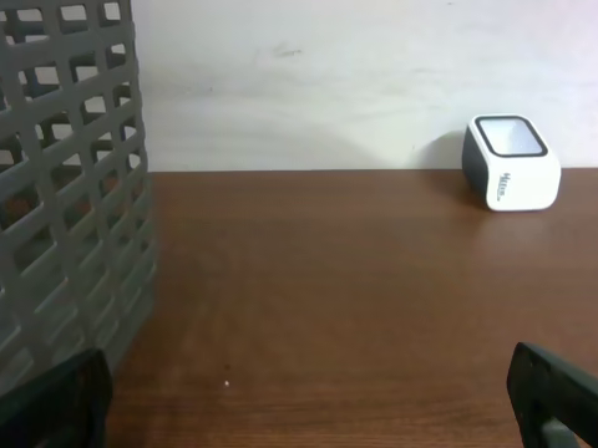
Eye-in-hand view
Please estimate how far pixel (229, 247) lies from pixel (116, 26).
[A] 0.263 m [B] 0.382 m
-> A
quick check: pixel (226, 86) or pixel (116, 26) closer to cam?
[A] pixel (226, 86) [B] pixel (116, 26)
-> B
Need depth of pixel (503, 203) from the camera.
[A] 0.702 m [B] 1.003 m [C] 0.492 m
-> C
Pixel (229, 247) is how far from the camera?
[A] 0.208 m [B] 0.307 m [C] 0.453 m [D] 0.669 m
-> C
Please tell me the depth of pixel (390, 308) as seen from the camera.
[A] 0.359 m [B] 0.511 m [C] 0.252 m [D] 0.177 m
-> A
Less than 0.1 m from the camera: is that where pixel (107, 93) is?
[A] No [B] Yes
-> A
